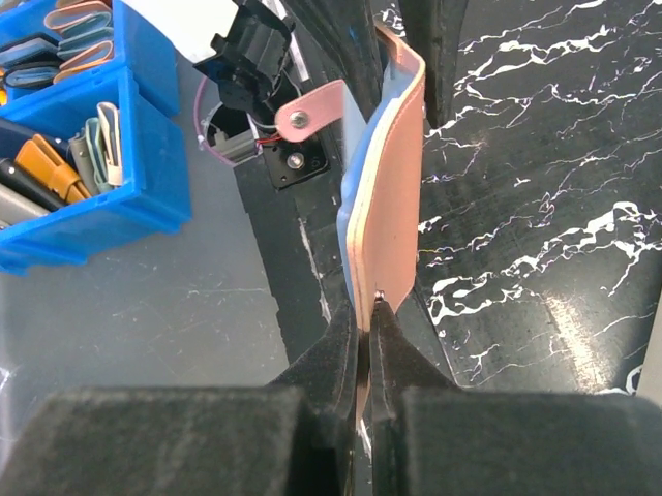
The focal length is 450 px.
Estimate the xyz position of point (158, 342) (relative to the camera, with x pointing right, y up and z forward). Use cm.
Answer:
(-19.4, -10.7, 52.4)

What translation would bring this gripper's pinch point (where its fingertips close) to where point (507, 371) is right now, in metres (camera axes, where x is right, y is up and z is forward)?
(0.149, -0.092, 0.245)

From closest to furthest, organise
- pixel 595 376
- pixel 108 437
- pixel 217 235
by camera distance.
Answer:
pixel 108 437
pixel 595 376
pixel 217 235

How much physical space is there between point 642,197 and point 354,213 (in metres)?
0.40

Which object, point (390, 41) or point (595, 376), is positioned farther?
point (595, 376)

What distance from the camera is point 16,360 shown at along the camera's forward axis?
0.59m

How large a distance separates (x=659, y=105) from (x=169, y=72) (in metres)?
0.56

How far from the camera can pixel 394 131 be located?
5.01 inches

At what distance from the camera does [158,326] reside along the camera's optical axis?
530 mm

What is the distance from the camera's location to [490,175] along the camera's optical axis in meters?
0.45

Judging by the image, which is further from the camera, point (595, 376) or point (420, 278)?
point (420, 278)

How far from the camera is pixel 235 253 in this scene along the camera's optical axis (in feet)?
1.71

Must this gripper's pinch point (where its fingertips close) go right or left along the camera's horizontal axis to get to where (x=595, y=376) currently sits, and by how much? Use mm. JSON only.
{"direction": "right", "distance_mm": 218}

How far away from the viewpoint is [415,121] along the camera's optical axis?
0.473ft

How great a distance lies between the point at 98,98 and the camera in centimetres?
51.5

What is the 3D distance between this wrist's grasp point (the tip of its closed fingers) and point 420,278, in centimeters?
30.4

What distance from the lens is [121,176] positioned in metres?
0.48

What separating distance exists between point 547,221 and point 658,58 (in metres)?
0.20

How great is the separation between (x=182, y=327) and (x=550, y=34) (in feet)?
1.69

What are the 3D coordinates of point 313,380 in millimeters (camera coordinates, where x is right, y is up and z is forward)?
(-3, -24, 82)

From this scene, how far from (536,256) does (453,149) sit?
0.14 meters

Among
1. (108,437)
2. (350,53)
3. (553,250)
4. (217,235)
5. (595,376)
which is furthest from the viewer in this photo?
(217,235)

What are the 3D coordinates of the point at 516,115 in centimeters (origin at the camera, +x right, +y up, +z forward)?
(19.4, 13.9, 45.2)

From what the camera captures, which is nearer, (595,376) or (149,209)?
(595,376)

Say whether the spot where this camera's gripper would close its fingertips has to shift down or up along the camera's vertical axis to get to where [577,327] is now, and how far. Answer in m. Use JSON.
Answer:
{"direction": "down", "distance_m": 0.051}

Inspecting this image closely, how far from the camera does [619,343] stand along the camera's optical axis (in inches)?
14.49

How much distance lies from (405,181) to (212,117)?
48.7 centimetres
